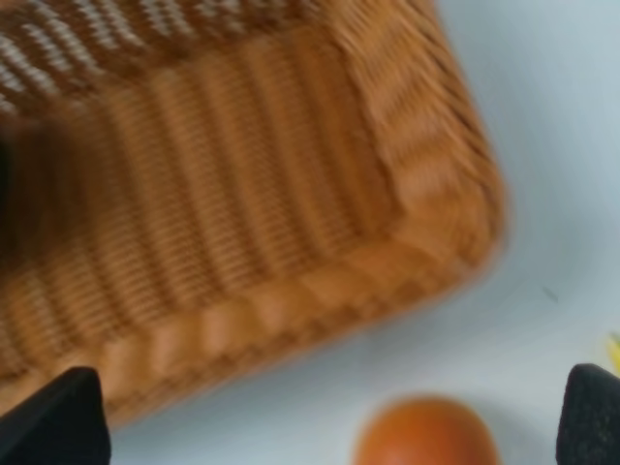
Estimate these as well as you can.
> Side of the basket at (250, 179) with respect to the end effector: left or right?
left
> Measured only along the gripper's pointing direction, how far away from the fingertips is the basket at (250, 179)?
roughly 0.200 m
